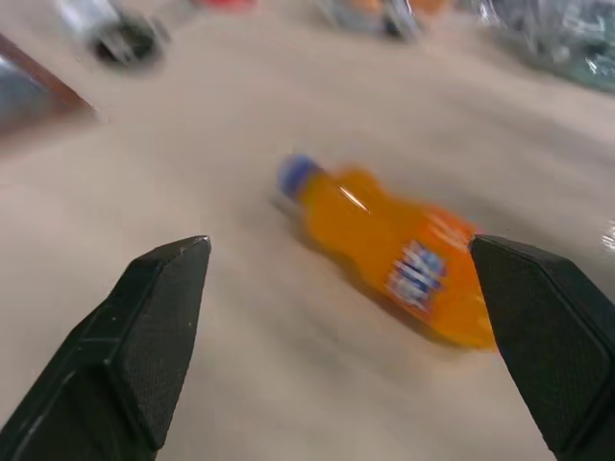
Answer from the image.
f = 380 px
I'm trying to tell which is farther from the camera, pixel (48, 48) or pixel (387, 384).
Pixel (48, 48).
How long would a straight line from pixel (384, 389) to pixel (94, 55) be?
~362mm.
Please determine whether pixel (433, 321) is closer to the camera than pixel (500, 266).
No.
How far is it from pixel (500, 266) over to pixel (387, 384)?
~115mm.
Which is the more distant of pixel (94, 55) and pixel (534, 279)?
Pixel (94, 55).
